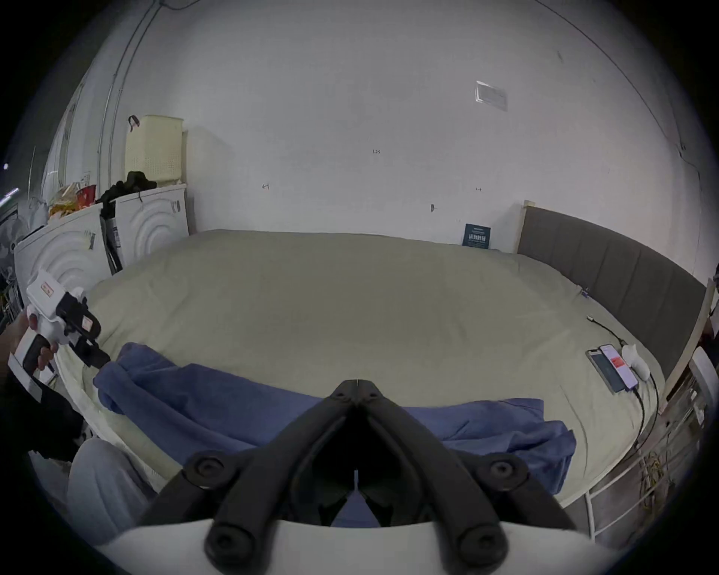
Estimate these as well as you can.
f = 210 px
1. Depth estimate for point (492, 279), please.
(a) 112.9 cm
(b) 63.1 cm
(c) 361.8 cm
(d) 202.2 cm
b
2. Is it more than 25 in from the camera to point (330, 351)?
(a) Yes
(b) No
b
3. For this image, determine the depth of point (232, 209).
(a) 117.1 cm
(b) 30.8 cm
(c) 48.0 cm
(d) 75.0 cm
a
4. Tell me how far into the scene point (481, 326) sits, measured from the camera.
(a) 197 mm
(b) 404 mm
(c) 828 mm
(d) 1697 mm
b
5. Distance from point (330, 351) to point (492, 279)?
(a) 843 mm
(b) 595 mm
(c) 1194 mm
b
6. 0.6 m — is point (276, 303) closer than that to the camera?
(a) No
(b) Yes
b
